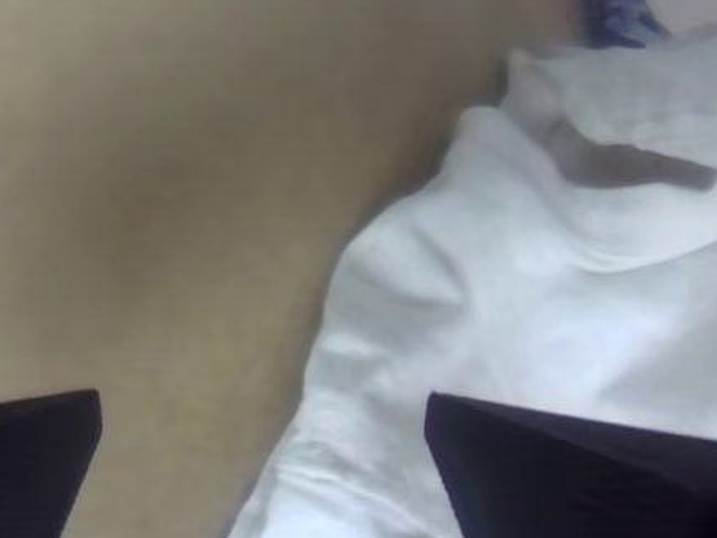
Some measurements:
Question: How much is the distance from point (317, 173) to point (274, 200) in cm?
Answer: 2.2 centimetres.

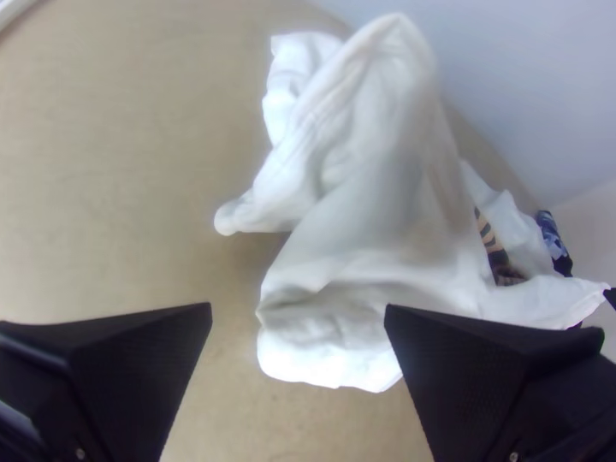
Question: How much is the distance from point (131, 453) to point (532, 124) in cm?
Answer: 93.4 centimetres.

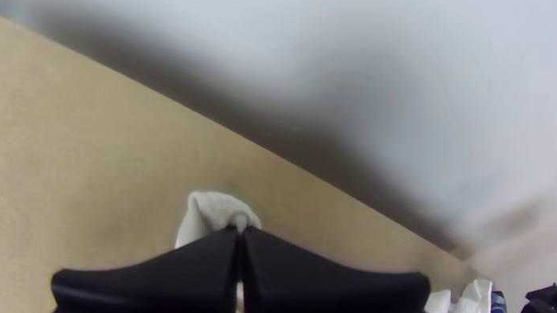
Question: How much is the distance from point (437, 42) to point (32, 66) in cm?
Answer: 39.4 centimetres.

